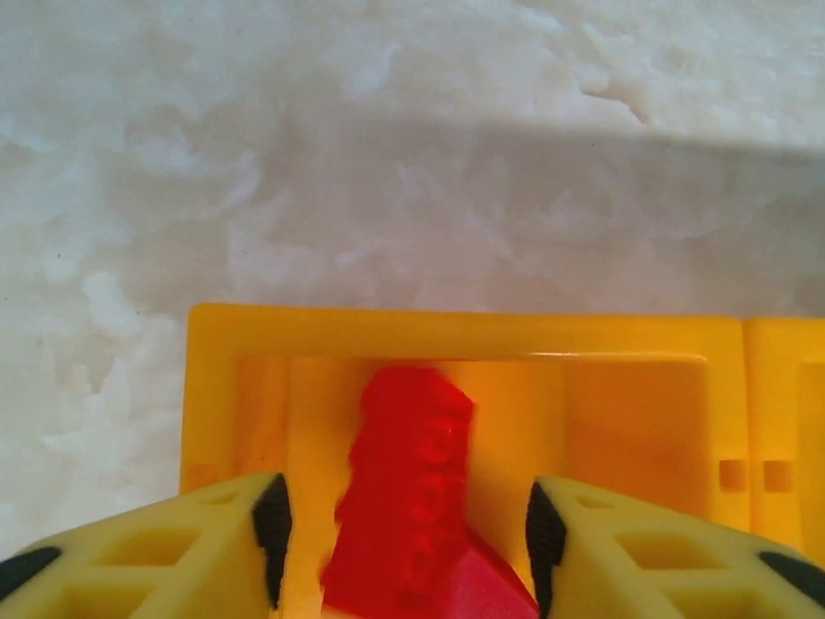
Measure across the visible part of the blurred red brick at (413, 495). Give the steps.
True size: about 3.2 cm
Edges: (350, 482), (466, 506)
Apparent size = sqrt((466 - 350)^2 + (506 - 482)^2) = 118 px
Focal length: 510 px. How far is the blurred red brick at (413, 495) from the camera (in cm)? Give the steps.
Depth = focal length * true size / apparent size = 510 * 3.2 / 118 = 13.8 cm
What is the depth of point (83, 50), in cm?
18.1
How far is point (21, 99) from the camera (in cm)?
17.8
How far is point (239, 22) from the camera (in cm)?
18.6
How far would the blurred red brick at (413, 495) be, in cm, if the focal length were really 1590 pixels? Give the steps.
Depth = focal length * true size / apparent size = 1590 * 3.2 / 118 = 43.1 cm
